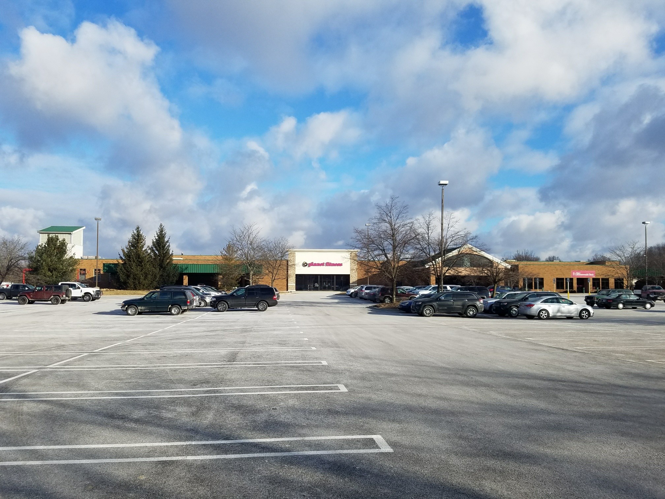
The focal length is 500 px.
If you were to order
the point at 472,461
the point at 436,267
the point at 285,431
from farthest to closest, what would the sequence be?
the point at 436,267 > the point at 285,431 > the point at 472,461

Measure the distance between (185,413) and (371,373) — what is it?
412cm

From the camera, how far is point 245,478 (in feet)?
15.6

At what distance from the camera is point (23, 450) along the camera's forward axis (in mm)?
5492

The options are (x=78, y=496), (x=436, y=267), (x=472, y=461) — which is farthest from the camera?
(x=436, y=267)

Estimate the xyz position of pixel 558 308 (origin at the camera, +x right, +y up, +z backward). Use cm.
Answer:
(1213, -315, -2711)

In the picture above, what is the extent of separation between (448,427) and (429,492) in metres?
2.01

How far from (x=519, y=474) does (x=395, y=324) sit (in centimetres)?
1761

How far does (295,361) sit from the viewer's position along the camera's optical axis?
1162 cm

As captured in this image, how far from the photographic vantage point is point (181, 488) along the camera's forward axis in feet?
14.8

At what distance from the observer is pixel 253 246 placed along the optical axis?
65.4 metres

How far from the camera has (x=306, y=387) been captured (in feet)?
28.8

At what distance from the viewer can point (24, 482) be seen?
183 inches

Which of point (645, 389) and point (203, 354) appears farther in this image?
point (203, 354)

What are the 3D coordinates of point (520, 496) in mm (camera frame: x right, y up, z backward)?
(1629, -2142, -4383)

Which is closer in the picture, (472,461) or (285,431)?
(472,461)

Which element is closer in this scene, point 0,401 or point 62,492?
point 62,492

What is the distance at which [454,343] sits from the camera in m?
15.3

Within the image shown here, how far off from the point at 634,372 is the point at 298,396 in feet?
24.1

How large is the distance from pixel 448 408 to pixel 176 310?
2328 cm

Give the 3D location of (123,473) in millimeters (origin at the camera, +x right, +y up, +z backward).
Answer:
(-2011, -2154, -4863)

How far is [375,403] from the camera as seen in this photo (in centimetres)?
760

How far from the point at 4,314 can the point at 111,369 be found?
22.3 m
